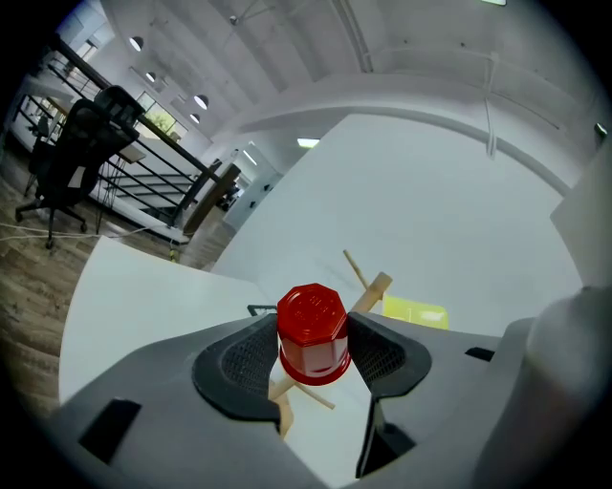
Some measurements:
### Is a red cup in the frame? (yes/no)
Yes

